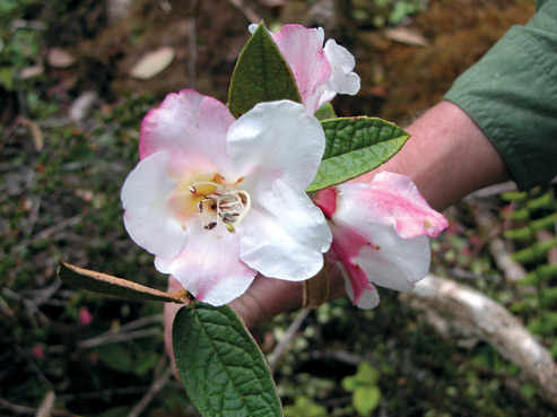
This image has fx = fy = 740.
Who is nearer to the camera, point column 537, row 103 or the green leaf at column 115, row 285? The green leaf at column 115, row 285
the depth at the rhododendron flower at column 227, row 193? About 51.2 centimeters
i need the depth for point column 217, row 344 About 53.2 centimeters
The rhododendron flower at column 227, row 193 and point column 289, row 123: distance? About 7.1 centimeters
